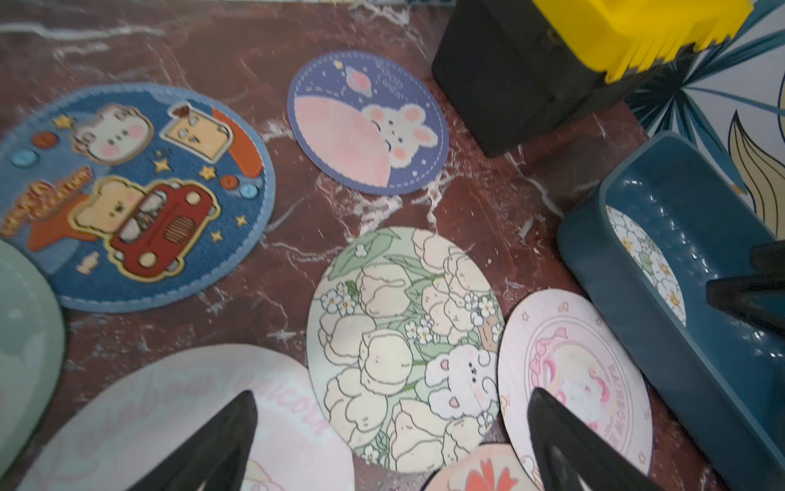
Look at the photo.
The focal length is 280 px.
Find: distance between gripper tips and the tulip coaster located at column 407, row 323. Use m. Return JSON.
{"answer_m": 0.141}
